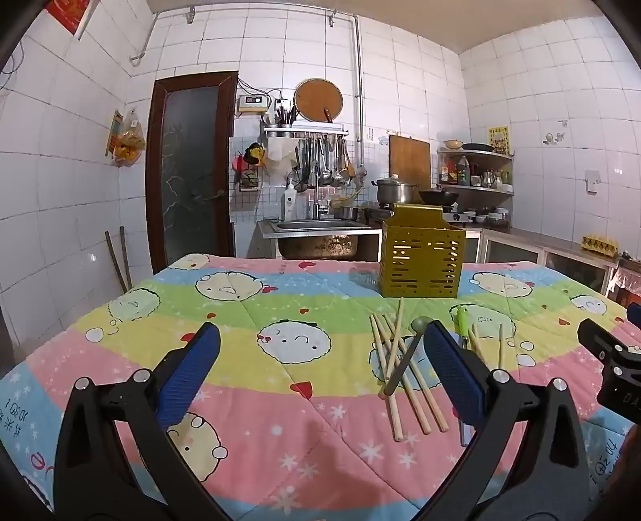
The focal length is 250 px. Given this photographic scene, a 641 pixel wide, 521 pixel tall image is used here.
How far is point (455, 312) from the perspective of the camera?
1.149 ft

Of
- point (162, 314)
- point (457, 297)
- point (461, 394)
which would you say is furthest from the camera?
point (457, 297)

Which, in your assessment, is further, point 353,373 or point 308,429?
point 353,373

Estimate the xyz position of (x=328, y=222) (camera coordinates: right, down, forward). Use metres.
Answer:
(0.048, -0.203, 1.551)

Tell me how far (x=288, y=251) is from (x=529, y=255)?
1.516 m

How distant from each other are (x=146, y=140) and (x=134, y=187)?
1.143ft

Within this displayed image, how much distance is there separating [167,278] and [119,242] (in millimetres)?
1431

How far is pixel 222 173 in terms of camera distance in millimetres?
1544

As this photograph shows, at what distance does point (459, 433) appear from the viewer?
5.60 inches

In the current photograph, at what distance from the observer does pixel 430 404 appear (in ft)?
0.601

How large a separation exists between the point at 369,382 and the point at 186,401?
0.200 metres

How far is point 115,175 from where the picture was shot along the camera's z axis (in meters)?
1.249

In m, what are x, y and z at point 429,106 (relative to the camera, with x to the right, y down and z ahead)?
(1.018, -1.395, 1.854)

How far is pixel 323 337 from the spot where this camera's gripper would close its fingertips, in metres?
0.193

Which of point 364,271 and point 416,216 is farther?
point 364,271

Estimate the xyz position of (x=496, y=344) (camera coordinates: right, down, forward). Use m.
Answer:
(0.238, 0.121, 0.256)

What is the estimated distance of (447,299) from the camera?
0.407m

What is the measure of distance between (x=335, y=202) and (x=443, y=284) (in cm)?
140.0

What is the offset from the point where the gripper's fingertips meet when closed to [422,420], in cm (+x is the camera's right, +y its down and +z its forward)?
(8.7, 10.6, 3.3)

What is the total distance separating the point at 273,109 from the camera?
149.5 centimetres

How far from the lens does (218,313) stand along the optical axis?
350 mm

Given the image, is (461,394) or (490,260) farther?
(490,260)

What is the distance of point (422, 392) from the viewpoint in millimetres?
202

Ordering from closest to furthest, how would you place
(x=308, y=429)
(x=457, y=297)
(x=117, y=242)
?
(x=308, y=429) → (x=457, y=297) → (x=117, y=242)

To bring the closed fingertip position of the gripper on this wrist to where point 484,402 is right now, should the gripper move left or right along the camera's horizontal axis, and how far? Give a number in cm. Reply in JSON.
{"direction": "right", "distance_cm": 5.0}

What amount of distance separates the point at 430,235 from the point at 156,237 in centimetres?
176.0

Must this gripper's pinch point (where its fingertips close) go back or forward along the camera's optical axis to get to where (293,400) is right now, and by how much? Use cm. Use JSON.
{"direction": "forward", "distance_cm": 7.0}
